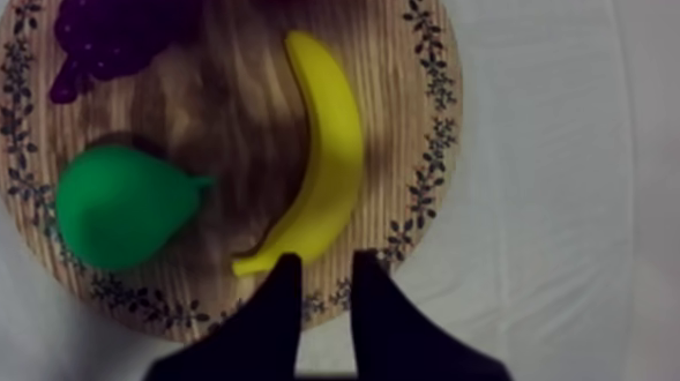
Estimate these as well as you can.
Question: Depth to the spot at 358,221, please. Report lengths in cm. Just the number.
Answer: 28.7

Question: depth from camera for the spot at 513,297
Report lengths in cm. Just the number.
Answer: 35.7

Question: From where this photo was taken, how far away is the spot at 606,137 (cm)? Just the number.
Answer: 36.7

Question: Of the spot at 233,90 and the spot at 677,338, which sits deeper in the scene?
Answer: spot at 677,338

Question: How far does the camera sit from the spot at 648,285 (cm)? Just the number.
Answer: 41.0

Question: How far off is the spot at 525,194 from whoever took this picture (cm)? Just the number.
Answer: 34.2

